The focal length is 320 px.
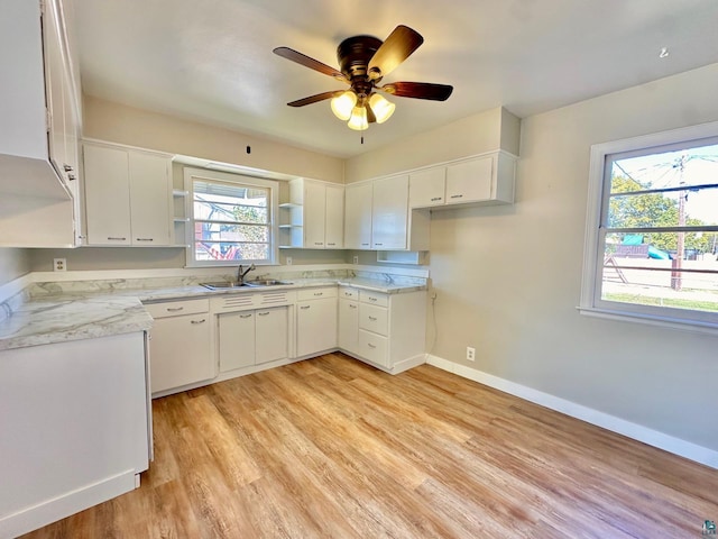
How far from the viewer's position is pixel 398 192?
3.60 metres

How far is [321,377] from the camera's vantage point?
332 cm

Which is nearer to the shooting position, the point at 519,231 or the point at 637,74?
the point at 637,74

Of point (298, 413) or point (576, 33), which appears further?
point (298, 413)

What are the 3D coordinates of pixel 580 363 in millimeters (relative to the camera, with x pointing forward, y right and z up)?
(2617, 1831, -774)

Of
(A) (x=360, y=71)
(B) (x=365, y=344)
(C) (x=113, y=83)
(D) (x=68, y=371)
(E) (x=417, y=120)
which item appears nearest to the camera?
(D) (x=68, y=371)

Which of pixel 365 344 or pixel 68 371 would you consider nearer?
pixel 68 371

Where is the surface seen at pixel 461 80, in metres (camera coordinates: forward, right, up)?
(2.33, 0.76, 1.39)

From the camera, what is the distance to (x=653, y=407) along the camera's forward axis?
7.48 ft

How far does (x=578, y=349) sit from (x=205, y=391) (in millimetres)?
3318

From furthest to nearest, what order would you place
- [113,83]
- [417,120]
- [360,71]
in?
[417,120] → [113,83] → [360,71]

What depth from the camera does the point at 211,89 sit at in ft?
8.23

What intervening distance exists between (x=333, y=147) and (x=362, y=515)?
3675 millimetres

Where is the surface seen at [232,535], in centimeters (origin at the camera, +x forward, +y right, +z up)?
(153, -61, -128)

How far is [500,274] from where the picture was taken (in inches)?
121

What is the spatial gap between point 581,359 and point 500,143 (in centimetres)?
194

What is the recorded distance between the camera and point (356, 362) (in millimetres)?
3779

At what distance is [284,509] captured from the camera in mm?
1684

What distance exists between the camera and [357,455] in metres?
2.12

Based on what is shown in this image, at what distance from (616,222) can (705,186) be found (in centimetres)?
50

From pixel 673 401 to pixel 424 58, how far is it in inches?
114

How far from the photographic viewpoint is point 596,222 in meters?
2.51

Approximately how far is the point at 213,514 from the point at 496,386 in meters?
2.57
